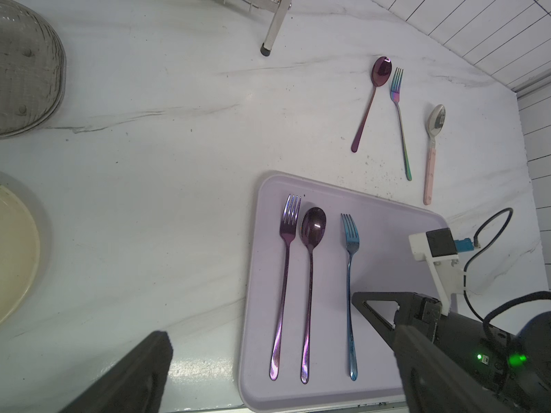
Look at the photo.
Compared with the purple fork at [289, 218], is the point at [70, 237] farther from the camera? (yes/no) No
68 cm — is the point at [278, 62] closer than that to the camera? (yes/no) Yes
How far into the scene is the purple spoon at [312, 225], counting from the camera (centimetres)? 31.8 cm
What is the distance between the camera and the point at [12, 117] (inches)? 8.7 in
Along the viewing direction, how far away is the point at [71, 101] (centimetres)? 24.7 cm
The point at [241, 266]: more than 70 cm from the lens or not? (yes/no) No
